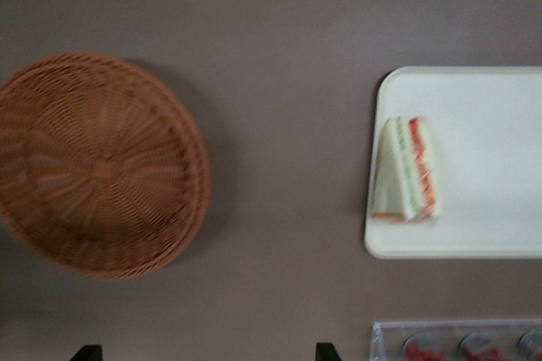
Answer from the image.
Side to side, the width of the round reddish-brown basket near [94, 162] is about 28.9 centimetres.
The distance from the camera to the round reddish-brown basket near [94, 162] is 50.3 centimetres.
